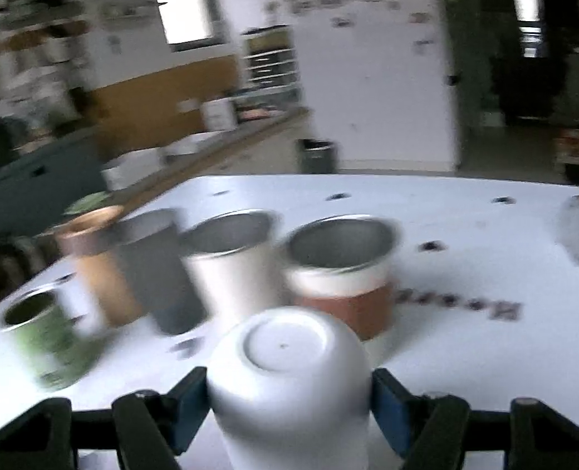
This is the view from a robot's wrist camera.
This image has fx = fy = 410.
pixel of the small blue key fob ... no small blue key fob in this image
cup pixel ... (x=287, y=389)
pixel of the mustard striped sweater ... no mustard striped sweater in this image
